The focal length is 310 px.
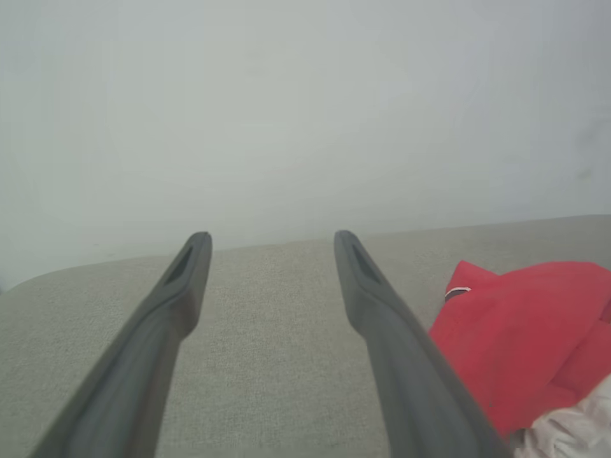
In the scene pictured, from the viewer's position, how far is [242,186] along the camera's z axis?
0.63 m

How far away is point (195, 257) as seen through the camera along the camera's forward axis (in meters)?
0.09

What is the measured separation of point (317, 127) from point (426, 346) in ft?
1.90

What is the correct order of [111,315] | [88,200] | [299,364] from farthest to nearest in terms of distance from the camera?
[88,200] > [111,315] > [299,364]

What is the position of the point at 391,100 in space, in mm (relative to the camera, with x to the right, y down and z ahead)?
(163, -248, 601)

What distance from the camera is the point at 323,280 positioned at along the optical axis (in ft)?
1.29

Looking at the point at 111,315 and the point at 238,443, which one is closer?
the point at 238,443

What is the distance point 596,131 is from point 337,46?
616mm

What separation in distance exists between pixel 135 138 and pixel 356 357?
53.7 centimetres

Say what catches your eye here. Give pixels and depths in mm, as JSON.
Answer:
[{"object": "pale wall", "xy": [260, 114], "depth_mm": 575}, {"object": "crumpled red shirt", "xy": [520, 337], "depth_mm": 218}]

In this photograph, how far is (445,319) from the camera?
0.26m

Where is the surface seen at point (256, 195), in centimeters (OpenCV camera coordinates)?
(-10.3, -7.0, 64.1)

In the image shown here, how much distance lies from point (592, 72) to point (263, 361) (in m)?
0.85

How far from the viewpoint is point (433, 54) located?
579 mm

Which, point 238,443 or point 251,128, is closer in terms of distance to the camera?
point 238,443

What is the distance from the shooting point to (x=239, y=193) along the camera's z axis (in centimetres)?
63.3

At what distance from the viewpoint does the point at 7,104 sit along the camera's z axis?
1.619 ft

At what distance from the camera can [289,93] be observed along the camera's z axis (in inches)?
22.34
